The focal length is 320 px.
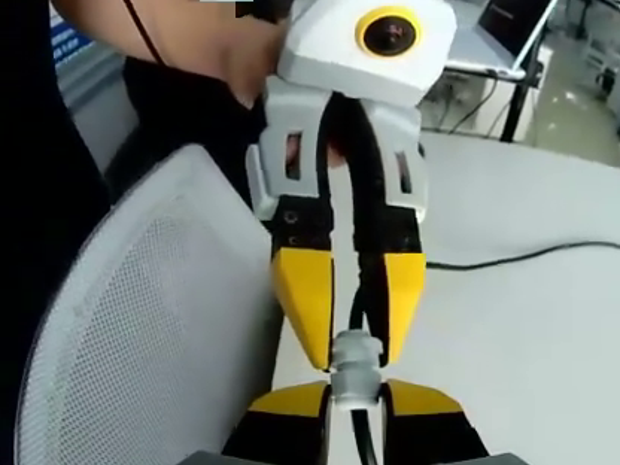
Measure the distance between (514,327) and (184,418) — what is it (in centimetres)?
34.9

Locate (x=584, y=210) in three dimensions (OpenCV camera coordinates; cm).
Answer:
(45.7, -3.6, 38.0)

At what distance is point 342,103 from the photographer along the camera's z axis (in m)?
0.159

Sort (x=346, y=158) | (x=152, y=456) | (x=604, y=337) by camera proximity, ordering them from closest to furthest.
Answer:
(x=346, y=158), (x=152, y=456), (x=604, y=337)

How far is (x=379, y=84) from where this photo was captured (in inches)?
5.35

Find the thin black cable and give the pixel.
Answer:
(370, 450)

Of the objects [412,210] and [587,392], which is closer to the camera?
[412,210]

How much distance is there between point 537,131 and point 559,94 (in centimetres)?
128.5

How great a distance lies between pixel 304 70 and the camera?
0.130m

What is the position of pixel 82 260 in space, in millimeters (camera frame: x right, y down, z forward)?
(-177, 21, 197)

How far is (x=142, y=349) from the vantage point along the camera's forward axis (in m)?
0.228

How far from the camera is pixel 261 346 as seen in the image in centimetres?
32.3

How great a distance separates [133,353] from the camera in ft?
0.722

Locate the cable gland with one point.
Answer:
[355,368]

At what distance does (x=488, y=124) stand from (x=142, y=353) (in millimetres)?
2216

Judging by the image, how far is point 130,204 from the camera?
0.235 metres

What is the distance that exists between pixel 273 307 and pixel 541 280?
1.087 ft

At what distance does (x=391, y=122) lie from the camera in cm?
15.2

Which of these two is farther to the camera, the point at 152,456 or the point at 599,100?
the point at 599,100
